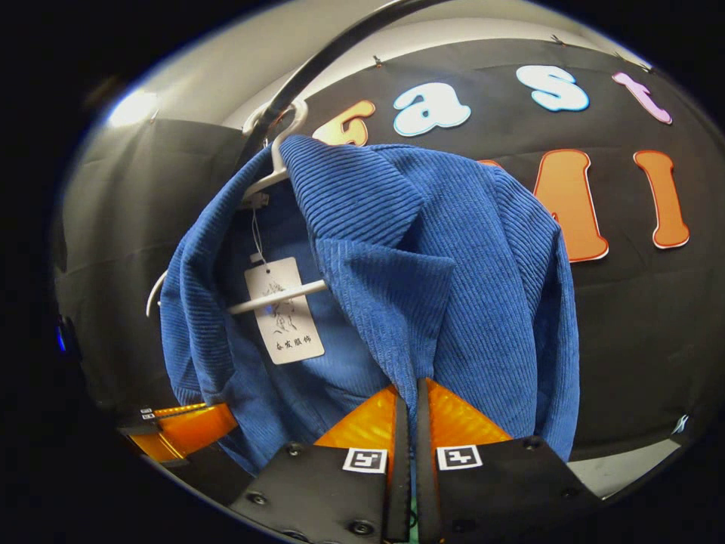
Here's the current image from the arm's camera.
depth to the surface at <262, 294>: 19.1 cm
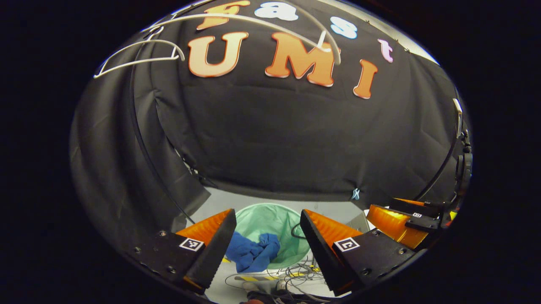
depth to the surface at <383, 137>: 65.8 cm
